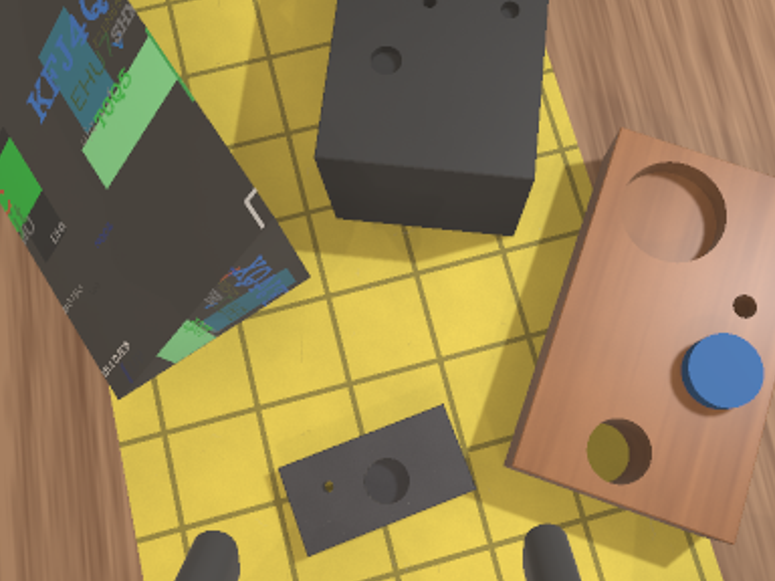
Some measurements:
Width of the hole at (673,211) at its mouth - 4.2 centimeters
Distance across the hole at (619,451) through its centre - 2.4 centimeters
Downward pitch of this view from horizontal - 75 deg
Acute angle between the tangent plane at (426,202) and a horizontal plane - 90 deg
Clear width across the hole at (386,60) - 1.1 centimeters
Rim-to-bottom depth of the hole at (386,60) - 0.4 centimeters
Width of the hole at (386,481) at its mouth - 1.8 centimeters
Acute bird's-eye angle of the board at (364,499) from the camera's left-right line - 20 deg
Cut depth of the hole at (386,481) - 0.7 centimeters
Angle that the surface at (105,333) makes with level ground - 38 deg
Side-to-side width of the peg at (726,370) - 2.7 centimeters
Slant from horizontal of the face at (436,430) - 0 deg
